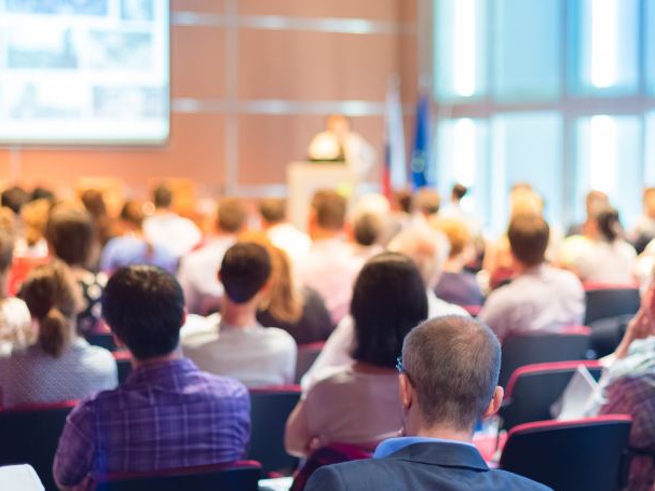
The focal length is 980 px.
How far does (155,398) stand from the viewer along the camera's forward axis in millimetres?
2762

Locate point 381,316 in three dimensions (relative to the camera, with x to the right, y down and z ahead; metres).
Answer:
(0.17, 0.22, 2.99)

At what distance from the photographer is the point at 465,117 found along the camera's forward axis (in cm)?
1302

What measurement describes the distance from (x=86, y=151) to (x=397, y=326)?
902 centimetres

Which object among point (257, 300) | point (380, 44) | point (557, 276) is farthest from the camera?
point (380, 44)

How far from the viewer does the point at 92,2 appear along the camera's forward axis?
36.7 feet

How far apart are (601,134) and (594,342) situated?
593cm

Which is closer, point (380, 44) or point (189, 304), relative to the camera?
point (189, 304)

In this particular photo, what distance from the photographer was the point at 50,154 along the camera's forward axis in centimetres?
1117

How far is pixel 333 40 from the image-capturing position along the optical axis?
506 inches

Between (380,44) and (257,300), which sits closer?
(257,300)

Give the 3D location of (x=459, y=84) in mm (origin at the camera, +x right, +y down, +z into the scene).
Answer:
(1775, -2166, 13166)

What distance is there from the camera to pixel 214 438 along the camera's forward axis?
2.84 metres

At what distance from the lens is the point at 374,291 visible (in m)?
3.04

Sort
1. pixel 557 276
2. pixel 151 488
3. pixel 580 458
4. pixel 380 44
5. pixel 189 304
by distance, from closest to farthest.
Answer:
1. pixel 151 488
2. pixel 580 458
3. pixel 557 276
4. pixel 189 304
5. pixel 380 44

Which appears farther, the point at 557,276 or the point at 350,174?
the point at 350,174

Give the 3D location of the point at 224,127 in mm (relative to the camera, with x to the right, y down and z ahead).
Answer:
(-1278, -1466, 12236)

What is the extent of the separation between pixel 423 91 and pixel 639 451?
10287 mm

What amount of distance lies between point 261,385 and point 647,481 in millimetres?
1499

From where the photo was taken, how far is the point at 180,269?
627cm

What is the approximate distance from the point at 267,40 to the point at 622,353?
957cm

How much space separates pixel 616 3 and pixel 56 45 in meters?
6.28

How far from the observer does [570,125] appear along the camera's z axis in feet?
37.4
